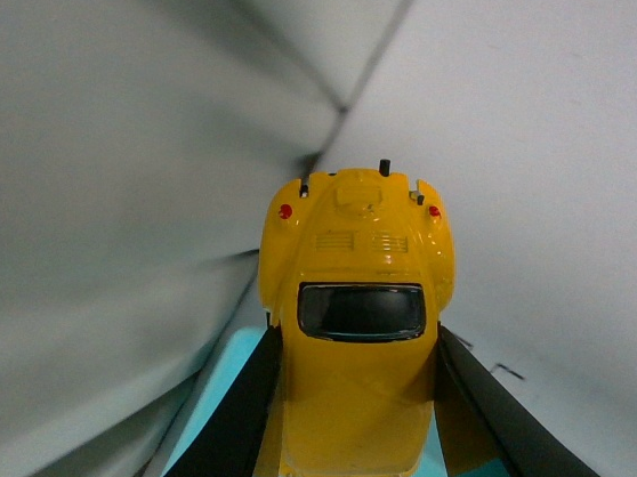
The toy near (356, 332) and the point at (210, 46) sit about thirteen centimetres from each other.
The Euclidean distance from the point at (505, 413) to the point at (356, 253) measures four centimetres.
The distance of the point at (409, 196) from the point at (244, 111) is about fourteen centimetres.
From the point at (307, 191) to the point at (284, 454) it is six centimetres.
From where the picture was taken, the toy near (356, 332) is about nine centimetres away.
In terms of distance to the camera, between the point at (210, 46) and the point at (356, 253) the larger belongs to the point at (210, 46).
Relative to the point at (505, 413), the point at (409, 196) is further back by three centimetres.
